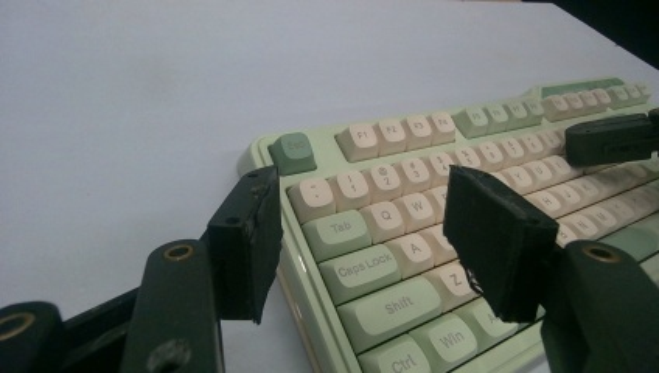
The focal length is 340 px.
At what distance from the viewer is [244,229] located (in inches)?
2.79

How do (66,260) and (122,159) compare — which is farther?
(122,159)

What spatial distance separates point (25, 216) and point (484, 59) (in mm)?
396

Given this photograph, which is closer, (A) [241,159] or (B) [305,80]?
(A) [241,159]

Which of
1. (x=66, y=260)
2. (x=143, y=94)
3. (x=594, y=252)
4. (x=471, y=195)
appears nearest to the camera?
(x=594, y=252)

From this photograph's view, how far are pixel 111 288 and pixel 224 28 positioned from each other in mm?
231

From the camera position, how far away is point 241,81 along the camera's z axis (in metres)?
0.248

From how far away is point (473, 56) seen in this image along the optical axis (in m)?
0.356

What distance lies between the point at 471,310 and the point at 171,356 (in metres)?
0.124

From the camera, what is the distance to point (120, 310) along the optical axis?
0.065 m

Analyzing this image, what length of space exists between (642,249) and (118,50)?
0.353 metres

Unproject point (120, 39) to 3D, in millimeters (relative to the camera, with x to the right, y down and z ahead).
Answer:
(-155, -109, 249)

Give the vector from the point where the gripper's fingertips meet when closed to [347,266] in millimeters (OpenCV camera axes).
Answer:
(-3, 30, 24)

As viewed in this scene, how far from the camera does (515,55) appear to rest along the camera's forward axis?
1.257ft

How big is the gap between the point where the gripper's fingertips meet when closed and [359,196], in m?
0.044

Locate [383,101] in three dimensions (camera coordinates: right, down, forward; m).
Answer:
(0.043, -0.068, 0.269)

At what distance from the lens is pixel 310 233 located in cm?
14.4

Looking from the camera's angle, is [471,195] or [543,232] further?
[471,195]

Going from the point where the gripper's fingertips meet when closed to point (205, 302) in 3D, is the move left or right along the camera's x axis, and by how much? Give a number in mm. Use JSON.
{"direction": "left", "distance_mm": 30}

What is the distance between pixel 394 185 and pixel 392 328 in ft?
0.220

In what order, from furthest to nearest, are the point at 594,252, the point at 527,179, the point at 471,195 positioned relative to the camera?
the point at 527,179
the point at 471,195
the point at 594,252

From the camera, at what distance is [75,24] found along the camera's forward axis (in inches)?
9.79

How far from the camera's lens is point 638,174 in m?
0.222

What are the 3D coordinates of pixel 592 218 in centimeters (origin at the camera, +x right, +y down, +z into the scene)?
(14.7, 1.8, 18.7)

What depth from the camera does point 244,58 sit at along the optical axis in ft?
0.874

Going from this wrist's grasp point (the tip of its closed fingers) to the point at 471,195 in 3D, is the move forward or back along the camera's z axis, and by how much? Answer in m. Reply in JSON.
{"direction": "back", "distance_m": 0.021}

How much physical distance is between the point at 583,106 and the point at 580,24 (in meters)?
0.361
